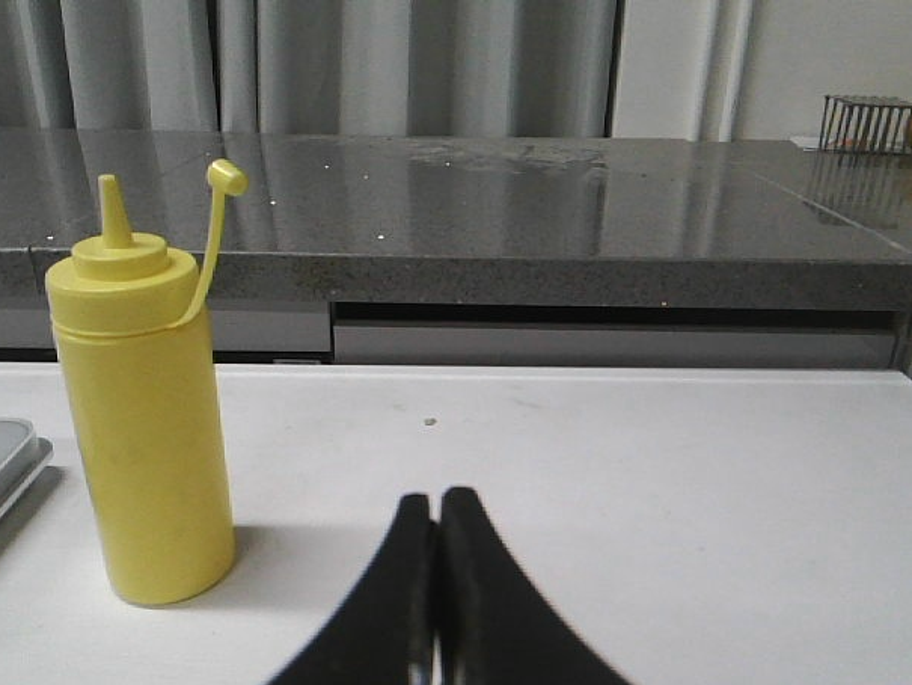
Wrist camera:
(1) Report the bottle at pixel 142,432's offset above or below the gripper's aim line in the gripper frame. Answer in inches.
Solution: It's 3.1 inches down.
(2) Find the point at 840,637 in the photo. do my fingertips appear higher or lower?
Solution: In the photo, the fingertips appear higher than the point at 840,637.
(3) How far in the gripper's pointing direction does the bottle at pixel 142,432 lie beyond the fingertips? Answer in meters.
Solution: 0.190 meters along the approach axis.
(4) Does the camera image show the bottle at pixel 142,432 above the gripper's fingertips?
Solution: Yes.
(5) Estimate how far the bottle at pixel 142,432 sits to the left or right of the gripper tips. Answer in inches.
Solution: For the bottle at pixel 142,432: 5.2 inches left.
